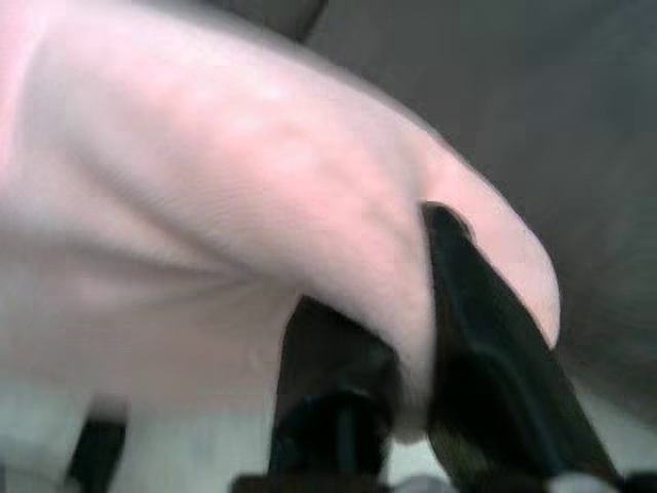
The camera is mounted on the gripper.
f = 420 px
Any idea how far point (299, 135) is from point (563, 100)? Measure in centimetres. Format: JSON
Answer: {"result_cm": 30.6}
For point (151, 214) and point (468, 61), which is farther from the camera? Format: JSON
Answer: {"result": "point (468, 61)"}
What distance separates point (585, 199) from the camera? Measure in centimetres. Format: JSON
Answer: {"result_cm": 29.5}
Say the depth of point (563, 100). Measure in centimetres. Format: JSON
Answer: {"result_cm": 30.0}
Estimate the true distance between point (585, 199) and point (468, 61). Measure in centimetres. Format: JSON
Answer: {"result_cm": 13.4}
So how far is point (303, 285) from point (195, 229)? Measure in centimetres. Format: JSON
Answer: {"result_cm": 1.9}
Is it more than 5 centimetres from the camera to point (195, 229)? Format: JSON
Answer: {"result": true}
